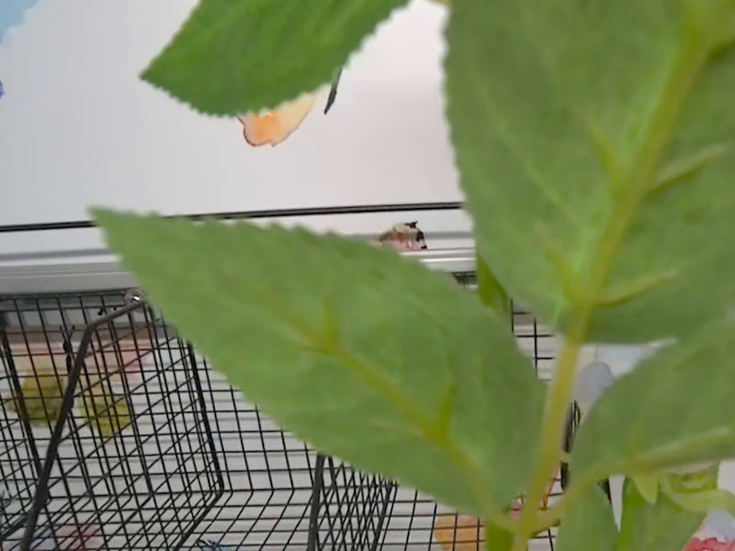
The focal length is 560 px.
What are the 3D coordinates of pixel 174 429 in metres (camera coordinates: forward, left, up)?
(0.414, 0.126, -0.100)

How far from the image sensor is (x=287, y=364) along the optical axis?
0.07 meters

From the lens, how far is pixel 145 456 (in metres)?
0.42

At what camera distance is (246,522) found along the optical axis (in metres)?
0.41

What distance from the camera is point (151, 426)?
0.42 m

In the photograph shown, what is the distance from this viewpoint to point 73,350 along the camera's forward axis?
1.357 feet

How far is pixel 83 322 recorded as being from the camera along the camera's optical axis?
0.39 metres

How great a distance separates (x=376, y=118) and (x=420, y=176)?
4.1 cm

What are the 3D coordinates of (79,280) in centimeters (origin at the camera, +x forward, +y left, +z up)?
(36.8, 15.9, -0.5)

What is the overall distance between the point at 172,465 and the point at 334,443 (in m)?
0.38

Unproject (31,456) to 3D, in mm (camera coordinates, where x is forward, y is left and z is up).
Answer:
(435, 223, -119)

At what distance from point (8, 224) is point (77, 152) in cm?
6.5

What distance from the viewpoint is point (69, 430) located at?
428mm

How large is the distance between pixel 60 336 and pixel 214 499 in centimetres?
13.9

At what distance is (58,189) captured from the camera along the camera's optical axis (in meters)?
0.40

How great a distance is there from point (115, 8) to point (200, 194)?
0.338 ft

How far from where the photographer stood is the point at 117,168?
1.290 ft
